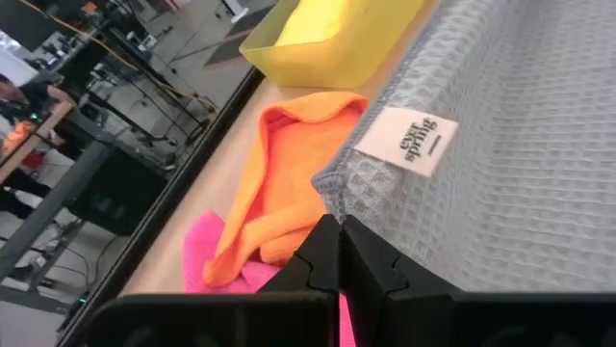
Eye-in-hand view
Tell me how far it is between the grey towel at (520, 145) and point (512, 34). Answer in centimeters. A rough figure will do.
That's roughly 10 centimeters.

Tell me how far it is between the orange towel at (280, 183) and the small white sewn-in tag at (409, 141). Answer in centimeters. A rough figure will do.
That's roughly 13 centimeters.

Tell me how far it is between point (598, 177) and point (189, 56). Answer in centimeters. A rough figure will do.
That's roughly 456 centimeters.

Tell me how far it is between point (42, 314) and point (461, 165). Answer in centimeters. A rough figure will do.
That's roughly 319 centimeters.

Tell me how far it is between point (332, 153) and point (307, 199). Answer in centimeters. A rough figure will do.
That's roughly 4 centimeters.

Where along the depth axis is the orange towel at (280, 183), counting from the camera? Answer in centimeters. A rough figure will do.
Estimated at 26 centimeters.

